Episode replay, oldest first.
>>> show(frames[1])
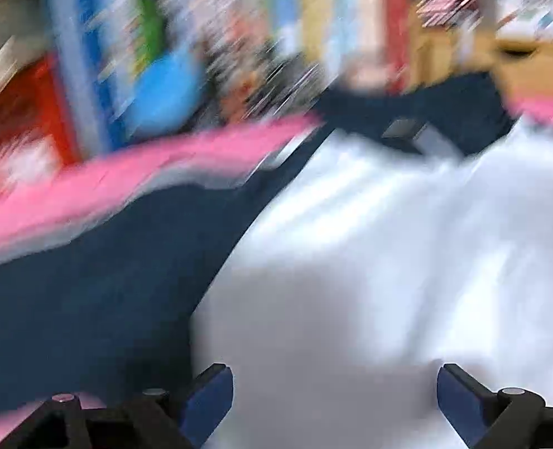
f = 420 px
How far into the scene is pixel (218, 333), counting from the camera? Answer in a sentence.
Pixel (218, 333) sits 20.0 centimeters from the camera.

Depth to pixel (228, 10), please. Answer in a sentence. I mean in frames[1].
The photo places pixel (228, 10) at a depth of 38.8 centimeters.

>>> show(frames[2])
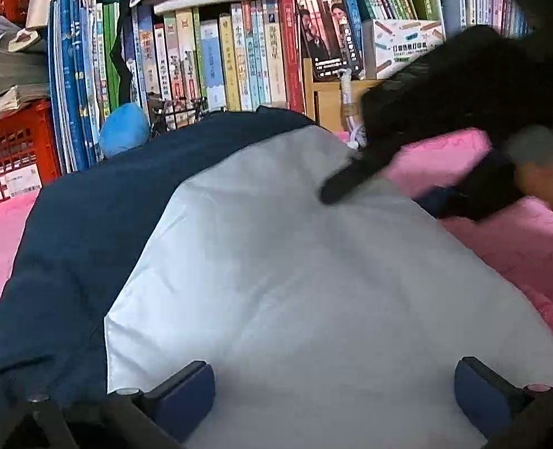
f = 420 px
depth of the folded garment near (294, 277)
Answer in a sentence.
The depth of the folded garment near (294, 277) is 17.0 centimeters.

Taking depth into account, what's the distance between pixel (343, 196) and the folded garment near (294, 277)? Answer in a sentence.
The Euclidean distance from pixel (343, 196) to the folded garment near (294, 277) measures 6.1 centimeters.

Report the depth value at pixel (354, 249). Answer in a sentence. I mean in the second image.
Measured from the camera, pixel (354, 249) is 18.0 centimeters away.

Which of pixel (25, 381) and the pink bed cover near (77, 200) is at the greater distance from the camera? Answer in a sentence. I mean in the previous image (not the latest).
Between pixel (25, 381) and the pink bed cover near (77, 200), the greater distance from the camera belongs to the pink bed cover near (77, 200).

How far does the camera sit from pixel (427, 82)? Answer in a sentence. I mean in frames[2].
Pixel (427, 82) appears at a camera distance of 16.8 centimeters.

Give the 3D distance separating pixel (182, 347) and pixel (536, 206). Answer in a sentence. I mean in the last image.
The estimated distance from pixel (536, 206) to pixel (182, 347) is 31.5 centimeters.

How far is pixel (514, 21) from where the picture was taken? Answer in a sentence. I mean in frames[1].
From the lens, pixel (514, 21) is about 37.7 centimeters away.

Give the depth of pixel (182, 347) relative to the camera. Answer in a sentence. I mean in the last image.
Seen from the camera, pixel (182, 347) lies at a depth of 14.6 centimeters.

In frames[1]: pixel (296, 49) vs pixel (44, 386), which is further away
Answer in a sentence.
Comparing pixel (296, 49) with pixel (44, 386), the object at greater depth is pixel (296, 49).

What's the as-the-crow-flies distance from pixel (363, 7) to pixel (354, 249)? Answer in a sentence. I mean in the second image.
The distance of pixel (363, 7) from pixel (354, 249) is about 56.1 centimeters.

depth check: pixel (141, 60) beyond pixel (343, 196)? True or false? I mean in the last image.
True.

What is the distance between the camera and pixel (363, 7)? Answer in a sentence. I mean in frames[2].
The z-distance from the camera to pixel (363, 7) is 59.8 centimeters.

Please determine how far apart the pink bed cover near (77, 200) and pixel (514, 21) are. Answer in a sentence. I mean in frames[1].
The distance separating the pink bed cover near (77, 200) and pixel (514, 21) is roughly 49.2 centimeters.

